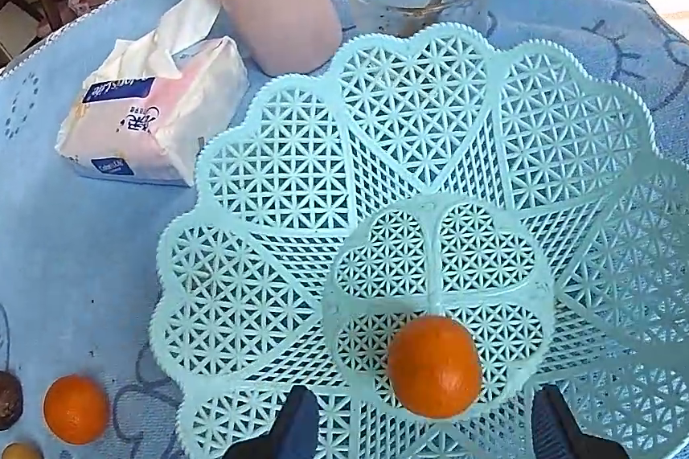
Prompt: Is the orange at (432, 362) too wide to fit between gripper fingers that open to 1 cm?
A) No
B) Yes
Response: B

Prompt: The mint lattice basket at (468, 180) won't move. To reach it, does the orange at (432, 362) go up or down in the image?
A) up
B) down
Response: A

Prompt: Does the mint lattice basket at (468, 180) have to shift right or left so it's in the horizontal middle of the photo?
A) left
B) right
Response: A

